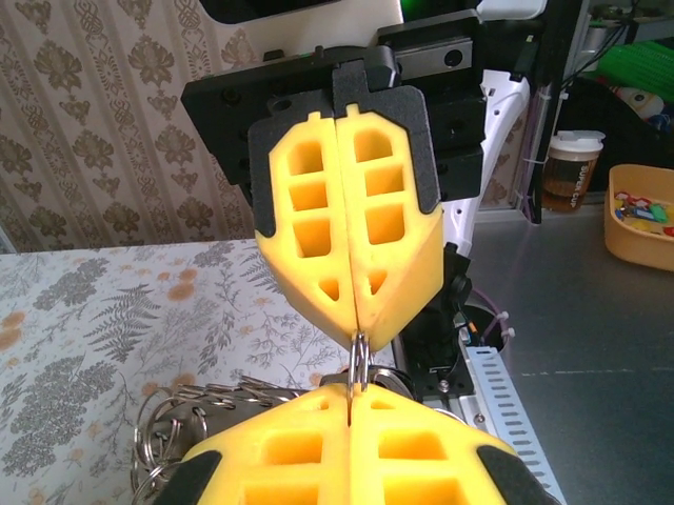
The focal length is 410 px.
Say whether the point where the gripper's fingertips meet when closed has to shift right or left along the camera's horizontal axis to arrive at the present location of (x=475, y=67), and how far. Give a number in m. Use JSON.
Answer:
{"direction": "right", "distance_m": 0.044}

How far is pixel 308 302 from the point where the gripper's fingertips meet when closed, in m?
0.027

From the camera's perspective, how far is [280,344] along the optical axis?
542 millimetres

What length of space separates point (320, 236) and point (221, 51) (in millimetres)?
610

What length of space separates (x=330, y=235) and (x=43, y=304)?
2.254 feet

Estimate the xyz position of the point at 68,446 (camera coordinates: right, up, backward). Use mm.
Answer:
(-293, -209, -437)

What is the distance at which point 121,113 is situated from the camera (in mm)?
662

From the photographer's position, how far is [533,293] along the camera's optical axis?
1.970 ft

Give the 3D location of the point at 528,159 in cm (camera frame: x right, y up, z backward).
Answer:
(33.1, 16.5, -71.9)

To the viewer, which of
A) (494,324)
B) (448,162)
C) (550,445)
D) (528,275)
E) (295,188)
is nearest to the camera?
(295,188)

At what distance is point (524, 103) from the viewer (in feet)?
1.409

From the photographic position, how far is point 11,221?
77.5 centimetres

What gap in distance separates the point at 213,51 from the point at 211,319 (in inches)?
15.76

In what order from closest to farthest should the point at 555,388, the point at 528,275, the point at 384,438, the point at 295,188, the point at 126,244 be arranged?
the point at 384,438 → the point at 295,188 → the point at 555,388 → the point at 528,275 → the point at 126,244

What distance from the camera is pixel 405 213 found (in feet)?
0.343

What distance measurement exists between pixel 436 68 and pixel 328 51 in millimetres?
37

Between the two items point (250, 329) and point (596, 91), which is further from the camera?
point (596, 91)

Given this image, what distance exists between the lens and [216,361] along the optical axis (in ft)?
1.716

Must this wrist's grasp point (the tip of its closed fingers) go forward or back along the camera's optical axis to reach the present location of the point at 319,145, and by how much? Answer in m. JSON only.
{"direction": "forward", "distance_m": 0.022}

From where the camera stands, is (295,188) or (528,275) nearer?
(295,188)

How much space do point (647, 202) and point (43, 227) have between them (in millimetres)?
1149

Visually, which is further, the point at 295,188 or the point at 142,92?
the point at 142,92

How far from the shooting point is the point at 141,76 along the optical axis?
630 millimetres

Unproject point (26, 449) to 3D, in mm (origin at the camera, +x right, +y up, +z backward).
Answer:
(-337, -211, -437)

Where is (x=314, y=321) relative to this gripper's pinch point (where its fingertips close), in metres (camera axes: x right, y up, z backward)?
(-0.009, 0.015, -0.021)

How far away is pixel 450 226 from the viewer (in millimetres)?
430

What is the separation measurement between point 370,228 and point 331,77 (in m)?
0.053
